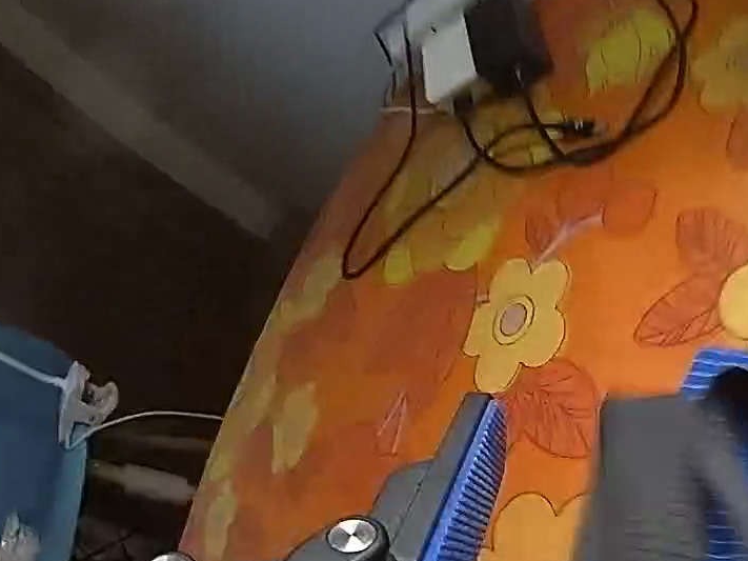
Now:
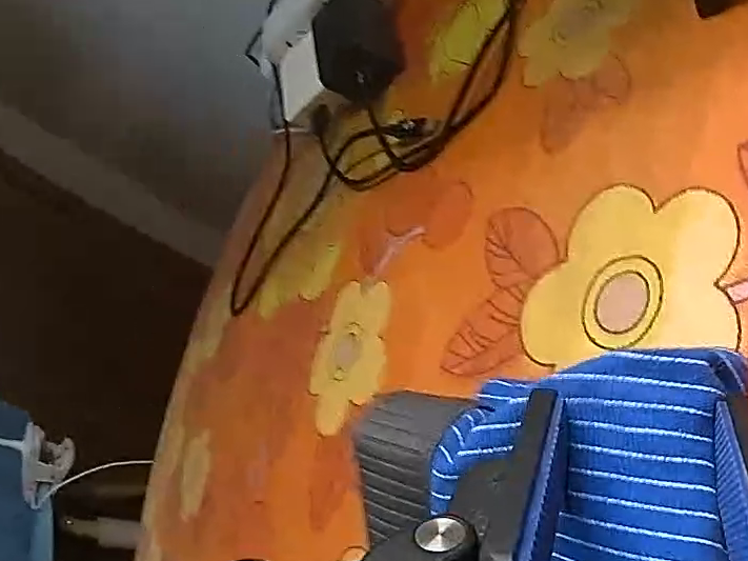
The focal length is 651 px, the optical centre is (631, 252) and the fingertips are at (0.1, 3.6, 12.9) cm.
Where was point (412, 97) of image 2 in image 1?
[571, 98]
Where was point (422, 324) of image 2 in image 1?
[607, 300]
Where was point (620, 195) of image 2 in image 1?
out of view
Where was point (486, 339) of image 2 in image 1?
[683, 315]
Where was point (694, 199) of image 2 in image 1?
out of view
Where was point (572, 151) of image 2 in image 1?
out of view
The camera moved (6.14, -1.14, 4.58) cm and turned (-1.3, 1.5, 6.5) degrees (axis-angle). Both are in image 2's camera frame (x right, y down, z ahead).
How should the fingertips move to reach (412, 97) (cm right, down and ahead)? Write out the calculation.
Same point in image 1: (571, 98)
Lens distortion: too large to triangulate
Estimated depth ≈ 32.5 cm
Right of the camera ≈ -11.6 cm
Down from the camera ≈ -8.2 cm
From the fingertips = (right, down, depth) - fingertips = (-11.6, -8.2, 32.5) - (0.1, 3.6, 12.9) = (-11.7, -11.8, 19.6) cm
Would the fingertips close on that exact spot? no
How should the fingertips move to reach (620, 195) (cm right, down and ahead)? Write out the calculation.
Same point in image 1: out of view, so can't triangulate
Estimated depth ≈ 19.4 cm
Right of the camera = (x - centre x) × depth / focal length = (620 - 631) × 19.4 / 651 = -0.3 cm
Down from the camera = (y - centre y) × depth / focal length = (195 - 252) × 19.4 / 651 = -1.7 cm
From the fingertips = (right, down, depth) - fingertips = (-0.3, -1.7, 19.4) - (0.1, 3.6, 12.9) = (-0.4, -5.3, 6.5) cm
Would the fingertips close on that exact spot? no
